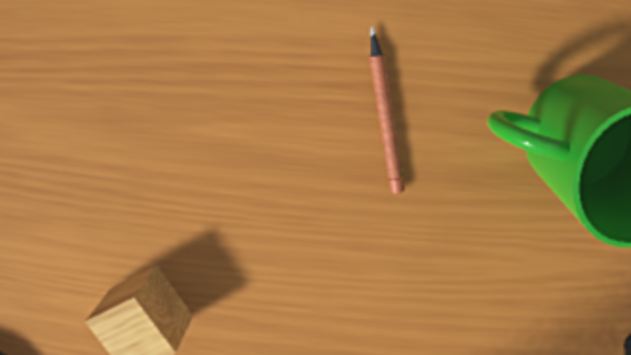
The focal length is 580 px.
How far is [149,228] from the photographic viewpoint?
1.274 feet

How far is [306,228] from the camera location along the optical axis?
1.241ft

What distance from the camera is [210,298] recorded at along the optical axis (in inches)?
15.83

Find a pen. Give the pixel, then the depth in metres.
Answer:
[386,116], 0.341 metres

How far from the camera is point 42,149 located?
0.377 meters

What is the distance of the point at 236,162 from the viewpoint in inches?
14.46

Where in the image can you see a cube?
(141,319)

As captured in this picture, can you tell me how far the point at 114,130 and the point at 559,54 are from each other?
290 millimetres

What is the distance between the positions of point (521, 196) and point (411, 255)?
0.273ft

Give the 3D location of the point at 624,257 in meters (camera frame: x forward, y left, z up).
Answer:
(0.368, -0.219, -0.060)

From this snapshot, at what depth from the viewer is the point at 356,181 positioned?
0.365m

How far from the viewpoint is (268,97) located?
1.155 ft

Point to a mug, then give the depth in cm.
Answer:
[622, 166], 33.6 cm

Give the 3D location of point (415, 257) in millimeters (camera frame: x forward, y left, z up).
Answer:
(379, -66, -54)

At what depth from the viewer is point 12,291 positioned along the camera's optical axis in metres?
0.419
